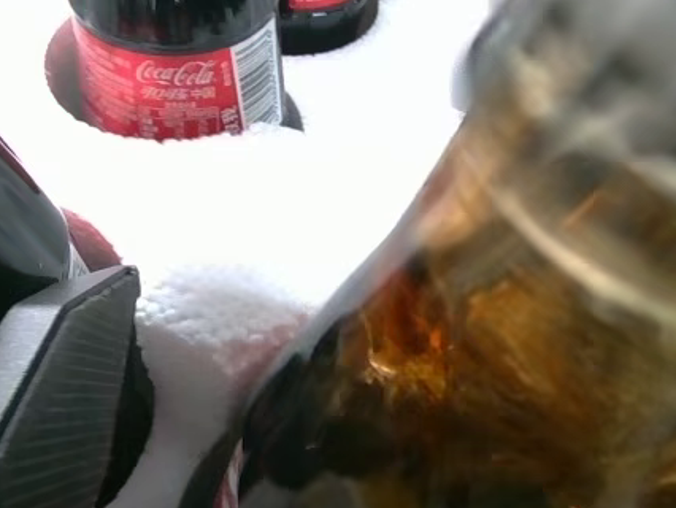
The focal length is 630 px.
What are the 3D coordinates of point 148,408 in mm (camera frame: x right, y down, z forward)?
(-37, 30, 119)

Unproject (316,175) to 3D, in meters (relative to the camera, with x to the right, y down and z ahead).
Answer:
(-0.005, -0.018, 0.145)

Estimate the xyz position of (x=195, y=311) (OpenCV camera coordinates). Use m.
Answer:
(-0.029, 0.012, 0.124)

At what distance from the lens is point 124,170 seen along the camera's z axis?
0.139 metres

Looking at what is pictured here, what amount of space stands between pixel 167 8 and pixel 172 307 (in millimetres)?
62

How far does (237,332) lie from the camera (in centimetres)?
12.3

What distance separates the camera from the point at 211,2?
13.0 cm

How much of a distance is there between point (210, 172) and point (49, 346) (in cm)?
7.9

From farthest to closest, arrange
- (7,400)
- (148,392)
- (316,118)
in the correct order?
(316,118) > (148,392) > (7,400)

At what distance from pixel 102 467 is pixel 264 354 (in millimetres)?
43

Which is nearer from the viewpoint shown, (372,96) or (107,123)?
(107,123)

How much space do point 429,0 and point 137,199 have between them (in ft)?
0.453

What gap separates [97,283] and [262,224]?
54 millimetres

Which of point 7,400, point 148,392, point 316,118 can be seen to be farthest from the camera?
point 316,118

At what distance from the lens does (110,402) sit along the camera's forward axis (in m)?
0.086

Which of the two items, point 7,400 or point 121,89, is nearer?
point 7,400

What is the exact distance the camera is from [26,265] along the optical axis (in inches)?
3.22

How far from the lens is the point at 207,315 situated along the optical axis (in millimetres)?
124

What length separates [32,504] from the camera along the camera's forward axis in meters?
0.062

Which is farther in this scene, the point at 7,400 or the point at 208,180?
the point at 208,180

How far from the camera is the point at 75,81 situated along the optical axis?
0.145 m

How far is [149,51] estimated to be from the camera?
0.131m
